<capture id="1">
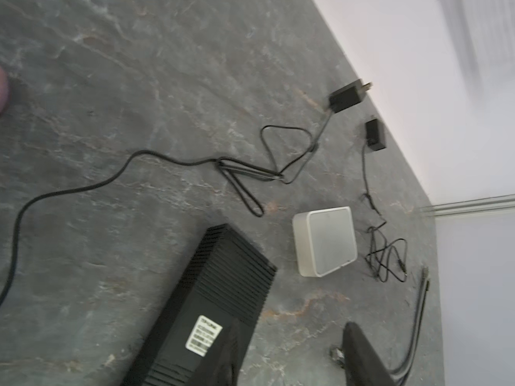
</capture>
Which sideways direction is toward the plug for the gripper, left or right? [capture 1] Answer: Right.
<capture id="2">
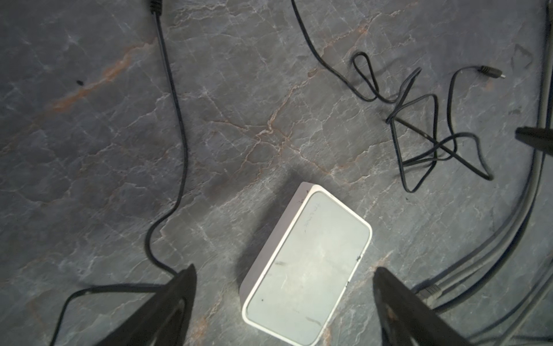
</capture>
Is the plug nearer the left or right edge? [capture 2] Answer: Right.
